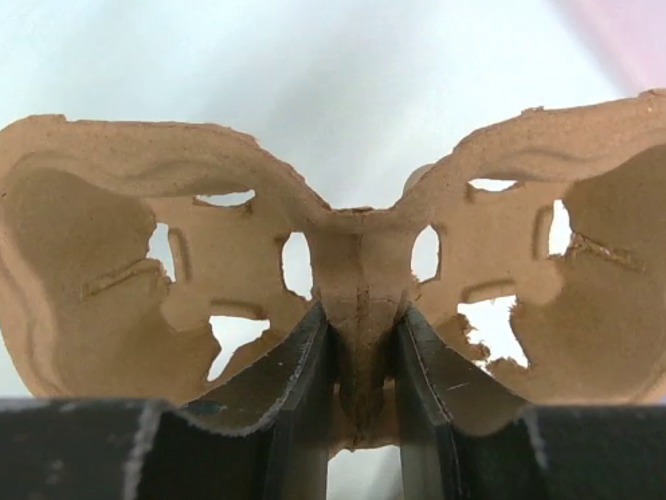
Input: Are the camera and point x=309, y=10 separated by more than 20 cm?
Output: Yes.
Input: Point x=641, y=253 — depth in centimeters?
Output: It's about 14.8 cm away.
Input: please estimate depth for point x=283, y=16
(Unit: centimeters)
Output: Looks like 36.1 cm.
